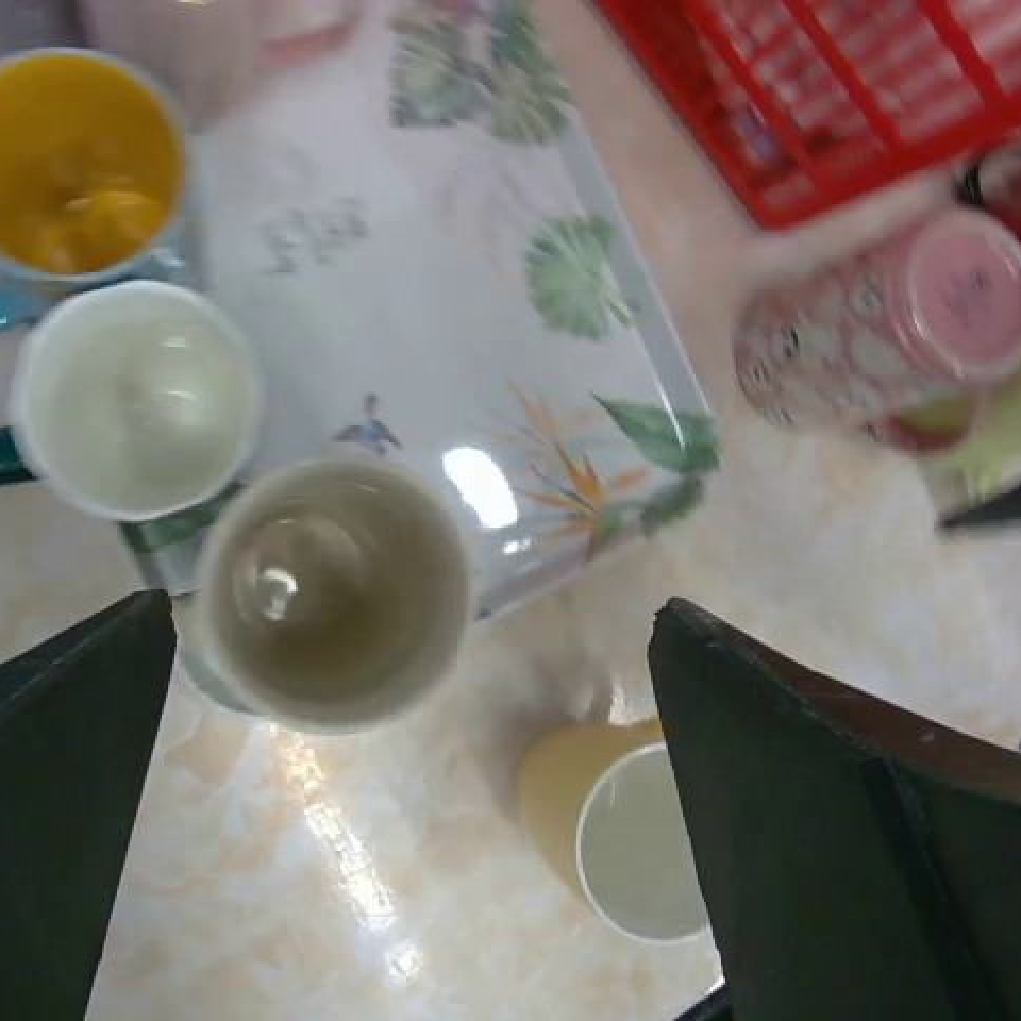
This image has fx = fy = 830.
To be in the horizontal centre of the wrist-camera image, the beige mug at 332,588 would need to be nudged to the right.
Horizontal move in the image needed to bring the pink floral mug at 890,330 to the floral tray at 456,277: left.
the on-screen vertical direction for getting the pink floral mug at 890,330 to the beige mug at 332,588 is down
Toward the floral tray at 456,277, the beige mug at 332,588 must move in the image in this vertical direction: up.
